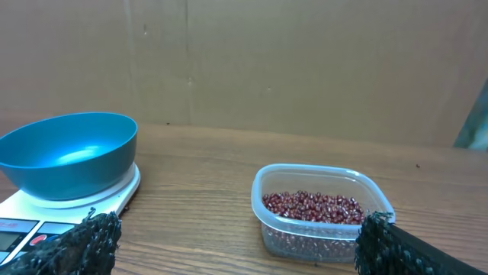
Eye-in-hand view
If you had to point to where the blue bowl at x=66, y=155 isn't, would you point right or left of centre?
Right.
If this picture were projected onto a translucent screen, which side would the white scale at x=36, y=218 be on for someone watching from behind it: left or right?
Right.
